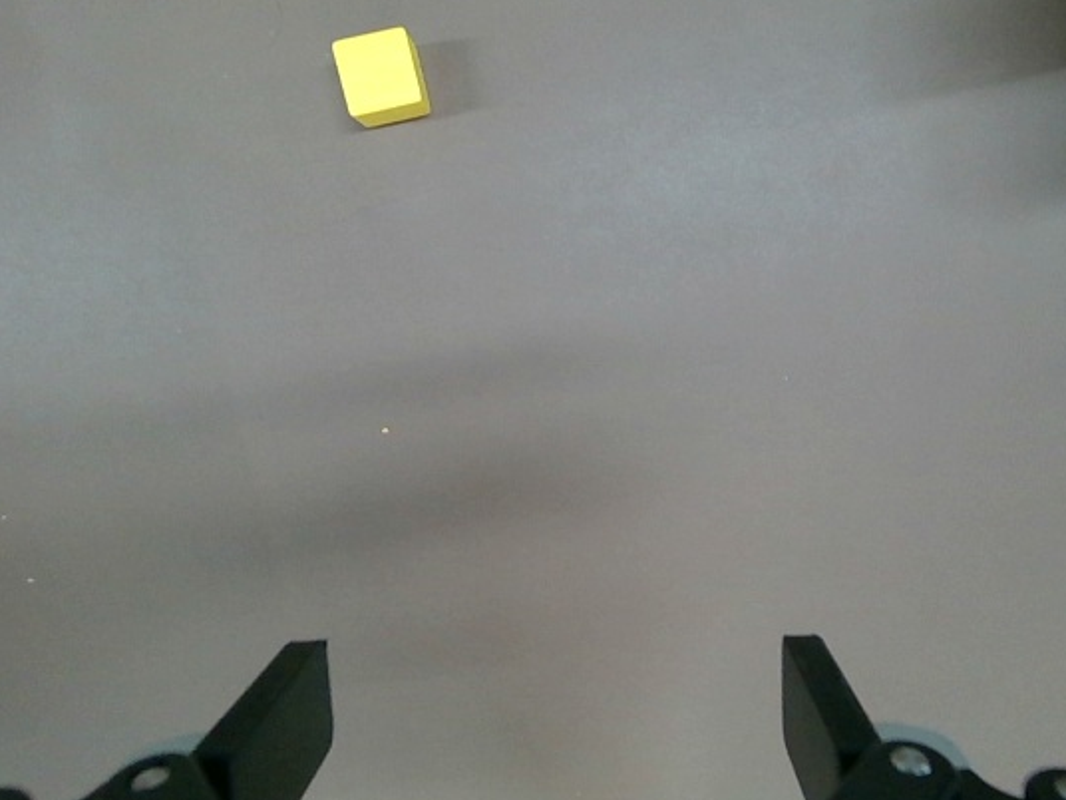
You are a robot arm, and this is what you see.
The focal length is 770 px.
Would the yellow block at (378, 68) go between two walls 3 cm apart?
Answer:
nope
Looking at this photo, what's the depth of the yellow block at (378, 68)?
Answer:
50 cm
